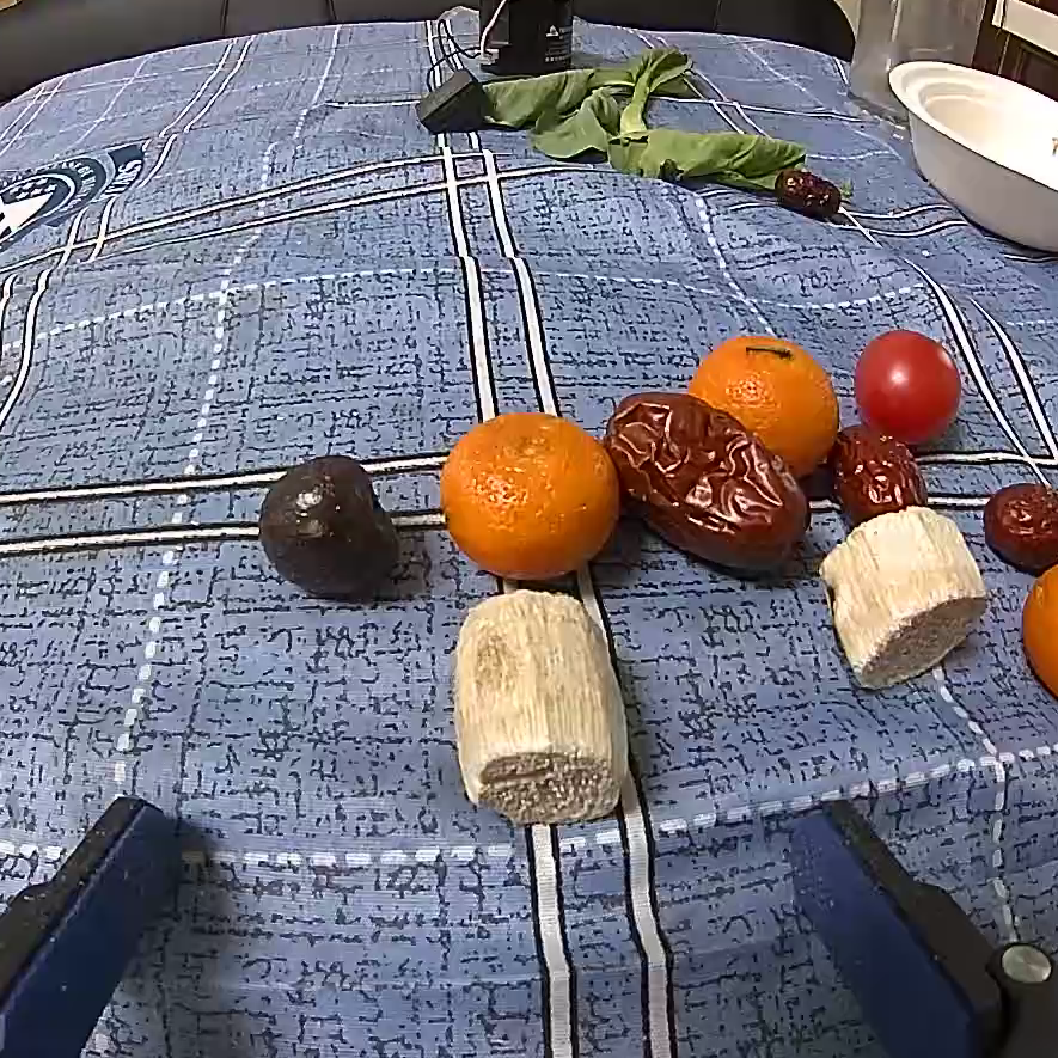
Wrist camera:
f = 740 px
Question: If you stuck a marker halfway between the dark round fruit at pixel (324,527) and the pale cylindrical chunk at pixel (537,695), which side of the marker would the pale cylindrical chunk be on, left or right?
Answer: Right

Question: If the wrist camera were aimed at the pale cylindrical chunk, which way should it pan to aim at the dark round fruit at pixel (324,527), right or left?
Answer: Left

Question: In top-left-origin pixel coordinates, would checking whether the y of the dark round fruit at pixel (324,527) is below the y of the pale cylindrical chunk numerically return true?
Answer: Yes

